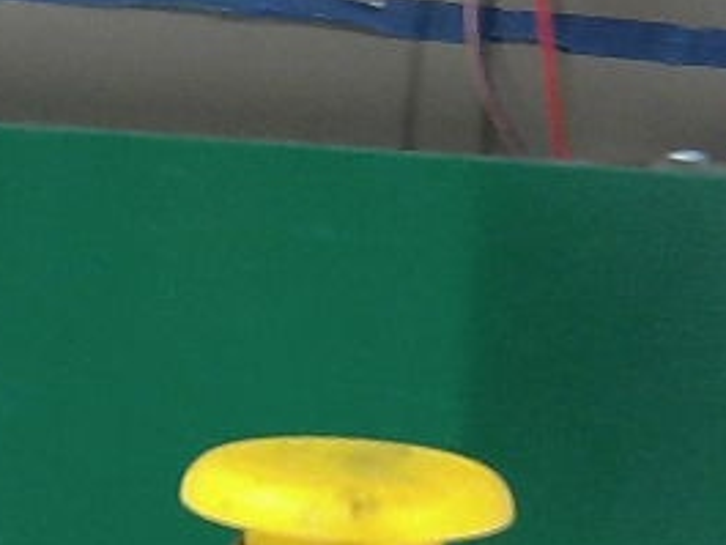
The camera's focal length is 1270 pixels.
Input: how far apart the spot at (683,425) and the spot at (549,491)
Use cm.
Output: 3.3 cm
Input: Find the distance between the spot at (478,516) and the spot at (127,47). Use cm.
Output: 20.0 cm
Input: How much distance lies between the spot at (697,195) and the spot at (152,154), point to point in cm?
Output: 11.5 cm
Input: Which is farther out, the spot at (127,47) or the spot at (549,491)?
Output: The spot at (127,47)
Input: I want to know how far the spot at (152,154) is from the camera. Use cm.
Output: 25.6 cm
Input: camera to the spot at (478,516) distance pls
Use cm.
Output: 15.9 cm
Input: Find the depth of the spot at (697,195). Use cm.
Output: 28.0 cm
